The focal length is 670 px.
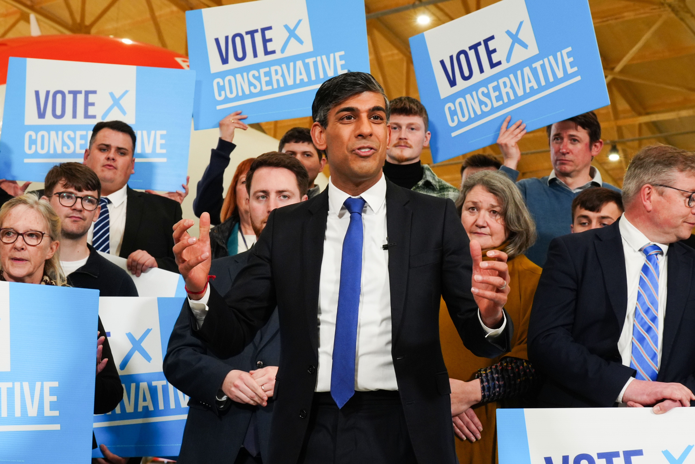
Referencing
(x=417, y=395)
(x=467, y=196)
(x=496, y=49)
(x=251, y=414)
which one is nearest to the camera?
(x=417, y=395)

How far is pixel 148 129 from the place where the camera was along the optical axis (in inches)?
152

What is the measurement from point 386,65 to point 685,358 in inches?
470

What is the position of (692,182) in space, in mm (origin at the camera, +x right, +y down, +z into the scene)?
(1236, -175, 2410)

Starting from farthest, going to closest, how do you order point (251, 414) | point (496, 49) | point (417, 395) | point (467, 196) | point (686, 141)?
point (686, 141), point (496, 49), point (467, 196), point (251, 414), point (417, 395)

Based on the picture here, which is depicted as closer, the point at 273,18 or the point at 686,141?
the point at 273,18

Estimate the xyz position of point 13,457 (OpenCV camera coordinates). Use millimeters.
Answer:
(-1015, 686, 2049)

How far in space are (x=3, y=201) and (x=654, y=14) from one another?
1073 centimetres

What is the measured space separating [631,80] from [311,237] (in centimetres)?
1241

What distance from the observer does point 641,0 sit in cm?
1092

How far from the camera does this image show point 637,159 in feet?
8.39

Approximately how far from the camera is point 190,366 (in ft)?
7.57

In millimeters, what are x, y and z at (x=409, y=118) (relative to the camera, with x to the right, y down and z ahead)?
(331, -608, 3598)

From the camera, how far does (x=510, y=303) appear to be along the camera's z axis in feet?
8.73

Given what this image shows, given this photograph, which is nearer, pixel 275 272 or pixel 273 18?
pixel 275 272

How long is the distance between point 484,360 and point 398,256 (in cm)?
109

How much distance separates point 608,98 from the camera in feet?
11.1

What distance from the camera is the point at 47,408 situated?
6.95 feet

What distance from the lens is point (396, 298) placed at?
1.62 metres

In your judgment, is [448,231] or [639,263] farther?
[639,263]

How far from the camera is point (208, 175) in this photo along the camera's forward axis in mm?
3943

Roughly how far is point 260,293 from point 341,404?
395 mm

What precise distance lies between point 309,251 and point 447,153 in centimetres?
198
